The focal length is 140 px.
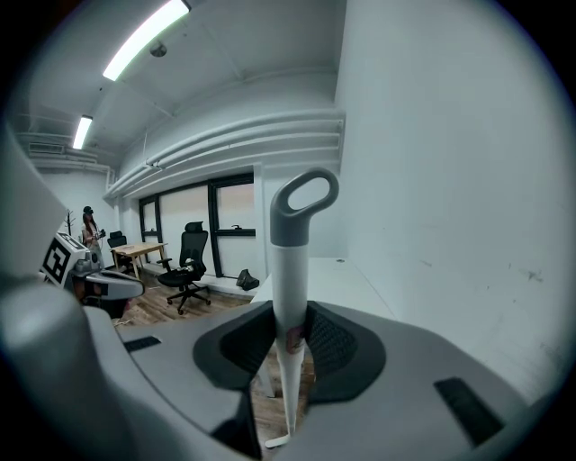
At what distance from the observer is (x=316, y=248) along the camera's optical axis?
1.663m

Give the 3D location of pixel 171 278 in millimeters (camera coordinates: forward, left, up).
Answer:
(1350, 1496, -592)

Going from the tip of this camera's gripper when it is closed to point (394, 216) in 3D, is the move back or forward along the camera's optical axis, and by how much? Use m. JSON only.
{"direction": "forward", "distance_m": 0.359}

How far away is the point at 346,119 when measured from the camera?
97.8 cm

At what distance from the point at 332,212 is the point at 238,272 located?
1.766m

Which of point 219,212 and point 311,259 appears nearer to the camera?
point 311,259

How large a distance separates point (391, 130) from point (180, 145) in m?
1.971

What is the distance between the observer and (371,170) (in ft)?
2.145

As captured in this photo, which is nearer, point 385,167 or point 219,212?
point 385,167

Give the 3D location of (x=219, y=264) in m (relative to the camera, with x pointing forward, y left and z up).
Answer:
(2.217, 1.249, -0.573)

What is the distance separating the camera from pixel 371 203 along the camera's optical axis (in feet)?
2.262

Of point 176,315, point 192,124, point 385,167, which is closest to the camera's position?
point 385,167

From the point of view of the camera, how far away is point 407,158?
1.130ft

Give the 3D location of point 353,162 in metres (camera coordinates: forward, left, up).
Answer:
(0.959, -0.505, 0.554)

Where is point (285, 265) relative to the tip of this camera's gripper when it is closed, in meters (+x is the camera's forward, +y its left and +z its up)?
(-0.030, -0.005, 0.034)

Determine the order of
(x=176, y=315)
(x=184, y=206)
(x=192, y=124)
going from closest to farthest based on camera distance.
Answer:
(x=176, y=315)
(x=192, y=124)
(x=184, y=206)

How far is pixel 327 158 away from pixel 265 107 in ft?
3.508

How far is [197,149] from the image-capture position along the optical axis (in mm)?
1366

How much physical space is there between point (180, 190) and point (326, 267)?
9.592 feet

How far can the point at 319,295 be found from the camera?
2.020ft

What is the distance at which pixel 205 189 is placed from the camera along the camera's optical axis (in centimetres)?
209.3

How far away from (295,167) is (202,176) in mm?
1465

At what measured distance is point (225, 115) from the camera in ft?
4.856

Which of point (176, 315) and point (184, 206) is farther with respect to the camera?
point (184, 206)

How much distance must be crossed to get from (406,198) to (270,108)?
74.97 inches

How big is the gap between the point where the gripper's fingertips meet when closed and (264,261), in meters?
1.734

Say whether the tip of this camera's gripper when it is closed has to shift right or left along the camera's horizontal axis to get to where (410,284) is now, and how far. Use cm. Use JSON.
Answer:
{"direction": "right", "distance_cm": 40.5}
